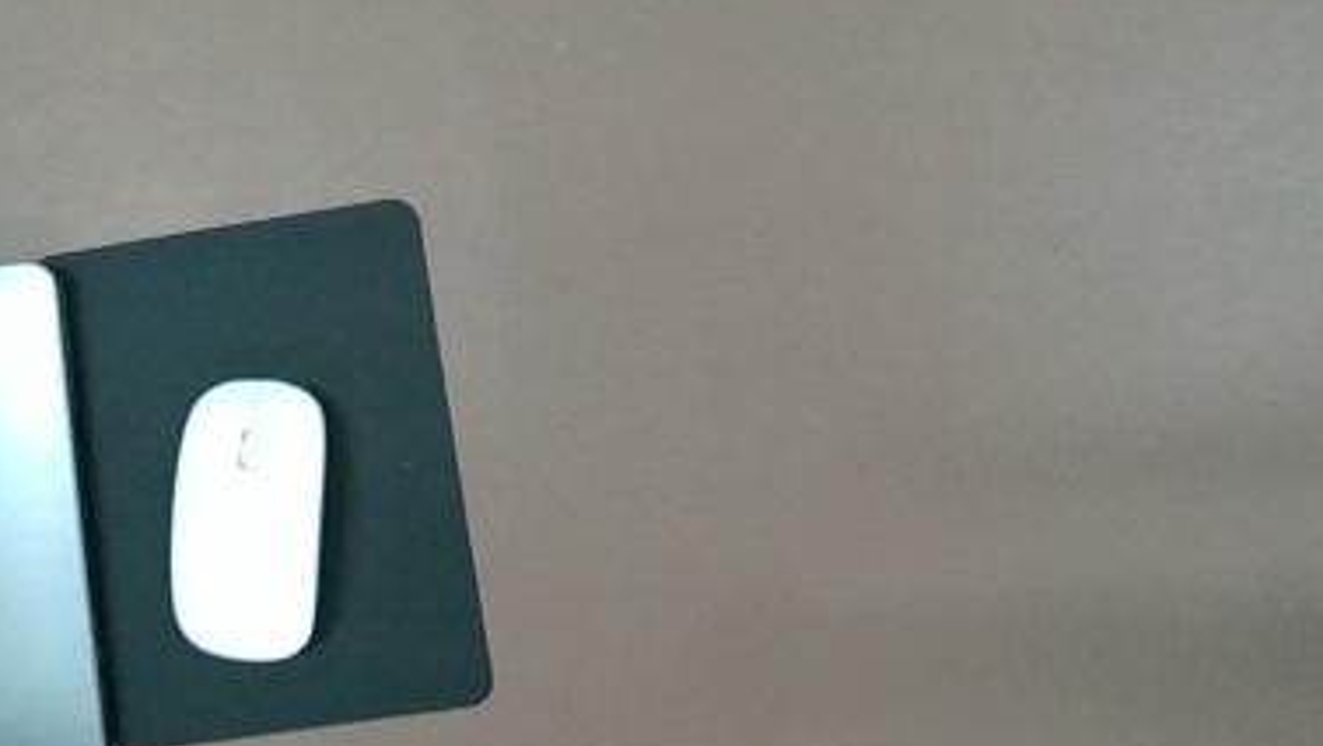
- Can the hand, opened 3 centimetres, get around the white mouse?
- Nope.
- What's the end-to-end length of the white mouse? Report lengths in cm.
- 11.3 centimetres.
